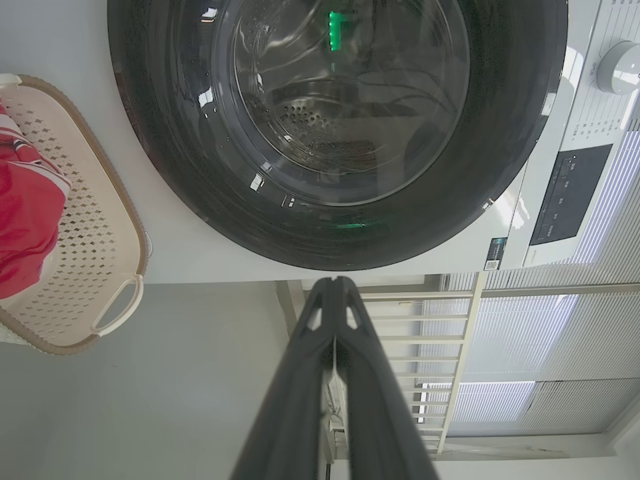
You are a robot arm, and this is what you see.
Estimate the physical length of the control panel located at (566,193) from the picture.
(A) 2.7 in
(B) 6.0 in
(B) 6.0 in
What's the camera depth reading for the control panel located at (566,193)?
(A) 10.2 in
(B) 34.4 in
(C) 18.7 in
(C) 18.7 in
distance from camera to the cream basket located at (100,221)?
(A) 13.1 in
(B) 19.8 in
(B) 19.8 in
